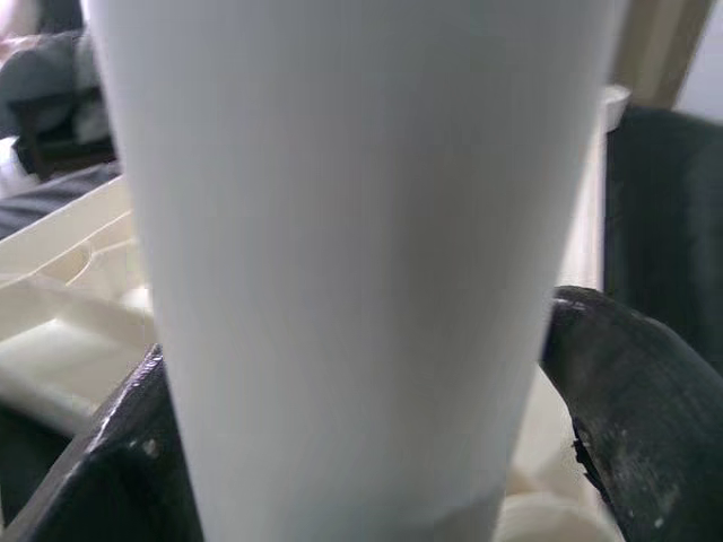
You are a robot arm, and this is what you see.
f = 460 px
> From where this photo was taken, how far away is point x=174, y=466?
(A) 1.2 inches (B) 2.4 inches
(B) 2.4 inches
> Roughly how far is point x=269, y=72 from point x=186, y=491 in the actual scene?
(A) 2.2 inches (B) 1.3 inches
(A) 2.2 inches
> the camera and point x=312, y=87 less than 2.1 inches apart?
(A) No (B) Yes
(B) Yes
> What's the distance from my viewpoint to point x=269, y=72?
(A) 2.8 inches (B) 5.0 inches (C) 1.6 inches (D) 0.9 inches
(C) 1.6 inches
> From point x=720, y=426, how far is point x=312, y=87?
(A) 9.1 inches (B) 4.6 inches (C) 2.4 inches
(C) 2.4 inches
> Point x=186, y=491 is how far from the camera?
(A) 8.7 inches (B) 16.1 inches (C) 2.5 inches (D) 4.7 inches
(C) 2.5 inches
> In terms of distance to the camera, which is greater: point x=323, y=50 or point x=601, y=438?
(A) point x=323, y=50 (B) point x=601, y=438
(B) point x=601, y=438
